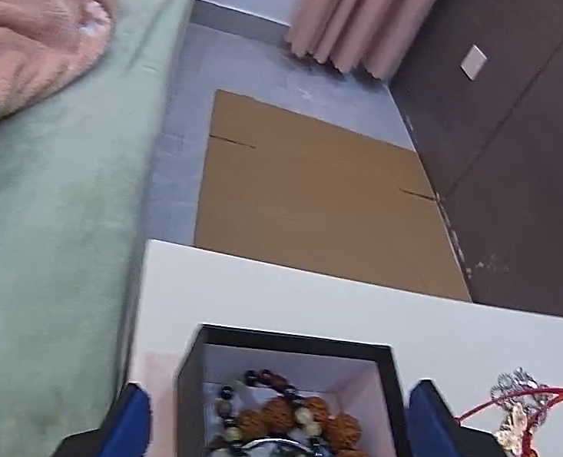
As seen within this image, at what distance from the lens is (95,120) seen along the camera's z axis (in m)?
0.385

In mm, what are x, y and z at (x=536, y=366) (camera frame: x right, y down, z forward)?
(230, 119, 367)

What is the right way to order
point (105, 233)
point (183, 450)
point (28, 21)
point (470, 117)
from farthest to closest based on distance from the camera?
point (470, 117), point (28, 21), point (105, 233), point (183, 450)

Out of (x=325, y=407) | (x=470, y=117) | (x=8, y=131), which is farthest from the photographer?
(x=470, y=117)

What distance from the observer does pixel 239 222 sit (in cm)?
101.7

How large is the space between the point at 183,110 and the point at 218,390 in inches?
43.41

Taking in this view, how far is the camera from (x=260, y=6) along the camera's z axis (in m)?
1.629

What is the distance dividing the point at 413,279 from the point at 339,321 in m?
0.818

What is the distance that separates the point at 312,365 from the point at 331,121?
1310 millimetres

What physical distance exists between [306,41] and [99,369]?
153.0cm

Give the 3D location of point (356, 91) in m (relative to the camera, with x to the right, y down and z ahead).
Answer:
(0.276, -0.512, 1.700)

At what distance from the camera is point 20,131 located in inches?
13.31

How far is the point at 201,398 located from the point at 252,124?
1168 millimetres

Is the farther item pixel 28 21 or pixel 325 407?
pixel 28 21

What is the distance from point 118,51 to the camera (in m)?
0.473

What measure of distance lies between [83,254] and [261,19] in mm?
1580

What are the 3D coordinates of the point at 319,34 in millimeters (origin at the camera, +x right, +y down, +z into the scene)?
(132, -686, 1572)

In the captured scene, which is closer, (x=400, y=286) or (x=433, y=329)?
(x=433, y=329)

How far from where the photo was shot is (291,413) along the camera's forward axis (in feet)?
0.740

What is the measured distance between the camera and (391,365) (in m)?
0.238

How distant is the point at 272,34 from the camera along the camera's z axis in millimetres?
1692

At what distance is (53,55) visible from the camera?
0.393m

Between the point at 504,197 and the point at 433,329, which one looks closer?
the point at 433,329
